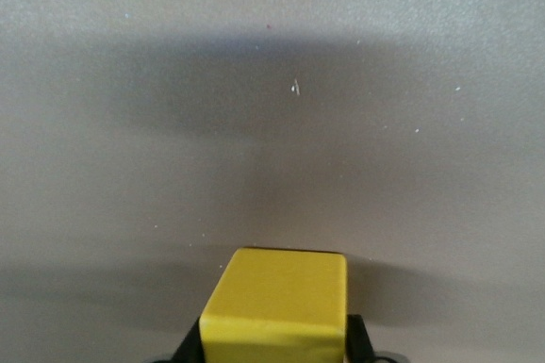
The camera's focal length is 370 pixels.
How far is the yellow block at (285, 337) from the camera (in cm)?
12.5
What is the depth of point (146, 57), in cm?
14.1
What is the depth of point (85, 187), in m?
0.166
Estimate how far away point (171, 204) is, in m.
0.164
